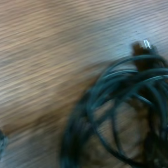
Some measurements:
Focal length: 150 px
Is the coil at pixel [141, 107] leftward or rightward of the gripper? Right
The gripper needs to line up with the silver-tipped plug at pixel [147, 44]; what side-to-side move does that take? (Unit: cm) Right 6.3 centimeters
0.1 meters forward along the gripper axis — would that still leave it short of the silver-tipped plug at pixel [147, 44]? No
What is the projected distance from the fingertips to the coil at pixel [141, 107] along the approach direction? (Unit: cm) 3.8 centimeters
